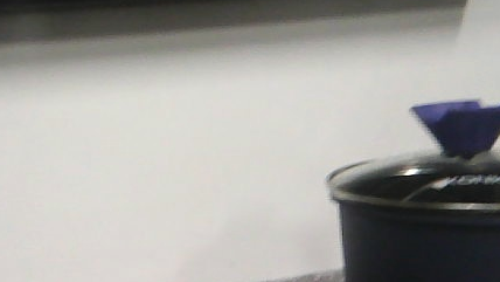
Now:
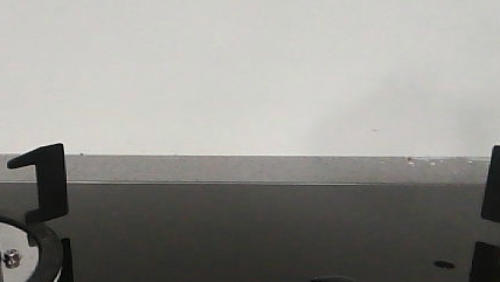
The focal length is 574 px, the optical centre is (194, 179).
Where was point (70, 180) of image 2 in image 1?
out of view
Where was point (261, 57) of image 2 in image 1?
[120, 217]
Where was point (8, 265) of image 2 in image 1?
out of view
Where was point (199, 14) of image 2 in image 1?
[57, 187]
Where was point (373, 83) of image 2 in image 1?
[223, 224]
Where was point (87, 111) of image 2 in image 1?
out of view
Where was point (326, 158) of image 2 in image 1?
out of view
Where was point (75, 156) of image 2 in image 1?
out of view
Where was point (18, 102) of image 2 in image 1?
out of view
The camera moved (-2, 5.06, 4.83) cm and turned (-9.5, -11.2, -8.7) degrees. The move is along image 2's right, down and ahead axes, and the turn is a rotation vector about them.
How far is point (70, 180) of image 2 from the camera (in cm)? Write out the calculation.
In image 1: out of view, so can't triangulate
Depth ≈ 50.1 cm
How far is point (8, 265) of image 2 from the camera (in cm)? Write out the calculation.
In image 1: out of view, so can't triangulate
Depth ≈ 33.8 cm
